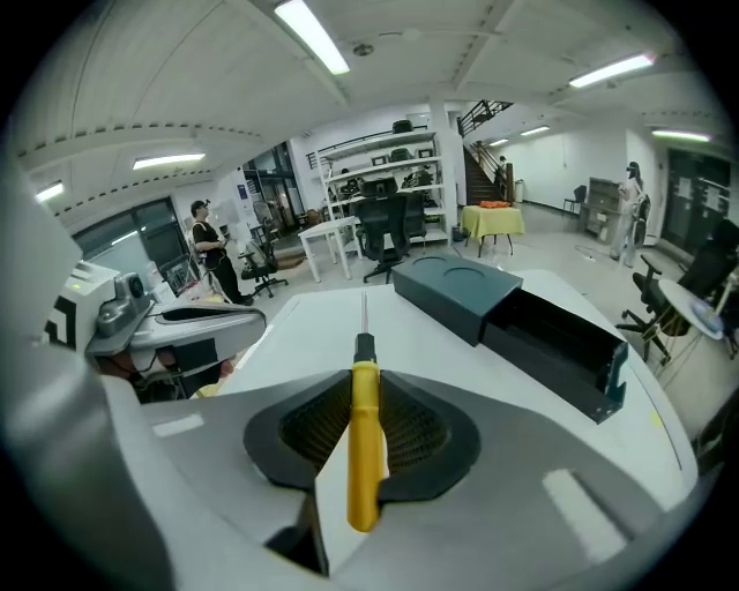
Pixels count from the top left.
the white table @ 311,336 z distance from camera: 36.6cm
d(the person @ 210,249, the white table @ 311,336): 251.1cm
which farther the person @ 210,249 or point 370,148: Point 370,148
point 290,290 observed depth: 257.4cm
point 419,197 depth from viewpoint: 200.0cm
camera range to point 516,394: 16.9cm
